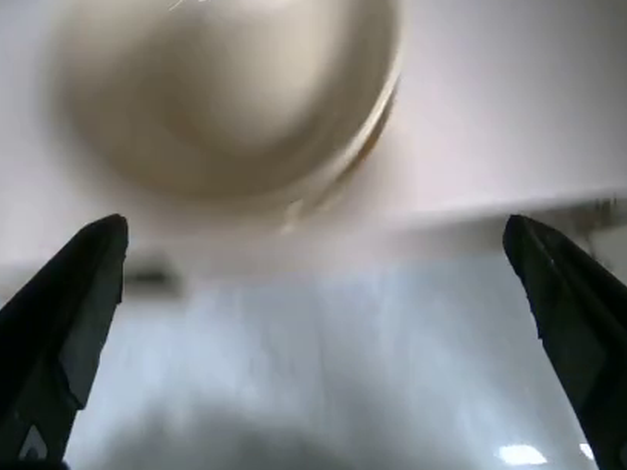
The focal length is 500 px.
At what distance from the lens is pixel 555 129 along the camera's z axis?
24.1 cm

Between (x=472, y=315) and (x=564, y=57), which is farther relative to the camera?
(x=472, y=315)

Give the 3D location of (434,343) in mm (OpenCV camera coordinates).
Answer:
(145, 132, 619)

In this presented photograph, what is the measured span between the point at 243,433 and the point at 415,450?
217 mm

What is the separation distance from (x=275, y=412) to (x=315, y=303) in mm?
150

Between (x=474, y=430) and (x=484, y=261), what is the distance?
20.1 cm

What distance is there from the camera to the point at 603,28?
247mm

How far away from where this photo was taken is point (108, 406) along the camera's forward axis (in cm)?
67.8

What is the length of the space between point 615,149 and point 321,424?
50.1cm

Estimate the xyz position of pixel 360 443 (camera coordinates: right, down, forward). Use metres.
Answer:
(0.057, 0.258, 0.623)

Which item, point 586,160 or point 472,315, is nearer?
point 586,160

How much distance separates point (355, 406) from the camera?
0.63m

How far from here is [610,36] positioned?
9.66 inches

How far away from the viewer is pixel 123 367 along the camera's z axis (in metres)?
0.68

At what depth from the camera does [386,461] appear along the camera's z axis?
0.62m

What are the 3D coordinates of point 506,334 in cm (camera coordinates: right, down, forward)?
(22.7, 11.8, 60.8)

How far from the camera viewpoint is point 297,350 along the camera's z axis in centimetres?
64.4

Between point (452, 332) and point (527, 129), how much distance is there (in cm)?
41.5

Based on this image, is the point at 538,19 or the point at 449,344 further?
the point at 449,344

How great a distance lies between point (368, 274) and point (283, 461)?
26.3 centimetres

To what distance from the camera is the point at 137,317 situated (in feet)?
2.24
